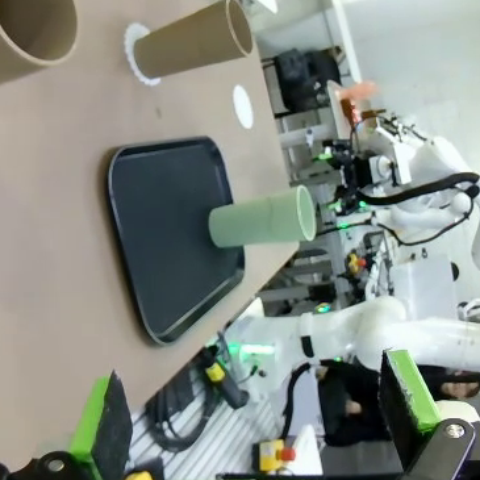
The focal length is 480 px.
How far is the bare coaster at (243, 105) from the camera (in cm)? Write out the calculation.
Real span: about 9.7 cm
Edges: (237, 84), (248, 128)
Span in pixels = sqrt((248 - 237)^2 + (128 - 84)^2) = 45 px
Depth = focal length * real span / span in pixels = 480 * 9.7 / 45 = 103.5 cm
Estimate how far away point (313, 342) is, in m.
1.05
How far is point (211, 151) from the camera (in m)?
0.83
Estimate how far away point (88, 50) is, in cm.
56.7
